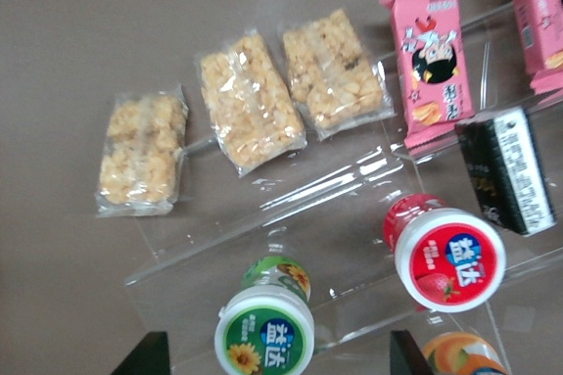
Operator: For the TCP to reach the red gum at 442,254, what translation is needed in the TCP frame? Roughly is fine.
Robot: 80 mm right; 22 mm up; 45 mm forward
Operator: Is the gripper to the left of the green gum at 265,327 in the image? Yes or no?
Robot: No
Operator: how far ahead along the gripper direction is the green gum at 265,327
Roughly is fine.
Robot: About 47 mm
